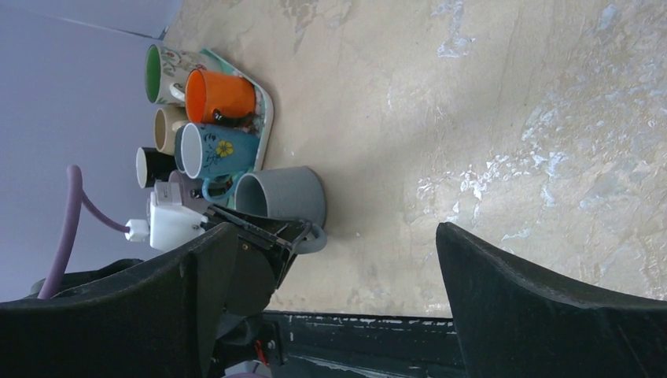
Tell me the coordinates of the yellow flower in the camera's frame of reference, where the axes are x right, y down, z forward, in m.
(-0.168, -0.069, 0.503)
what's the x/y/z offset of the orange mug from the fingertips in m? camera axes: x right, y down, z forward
(-0.179, -0.162, 0.360)
